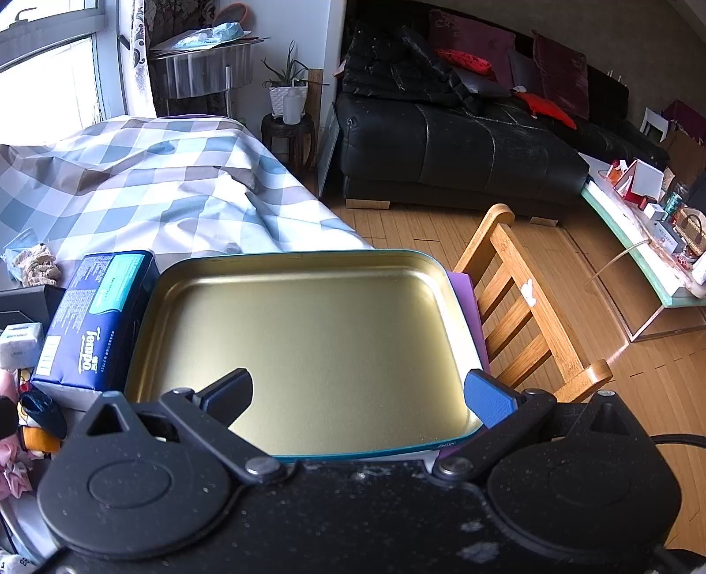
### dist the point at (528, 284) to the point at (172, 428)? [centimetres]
around 30.8 cm

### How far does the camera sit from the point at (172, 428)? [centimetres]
around 7.2 cm

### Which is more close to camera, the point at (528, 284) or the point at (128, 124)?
the point at (528, 284)

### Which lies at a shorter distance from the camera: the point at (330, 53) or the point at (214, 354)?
the point at (214, 354)

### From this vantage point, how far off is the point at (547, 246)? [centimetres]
around 112.8 cm

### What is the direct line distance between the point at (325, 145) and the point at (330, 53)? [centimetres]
around 35.6 cm

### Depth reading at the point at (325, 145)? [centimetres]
around 105.2 cm

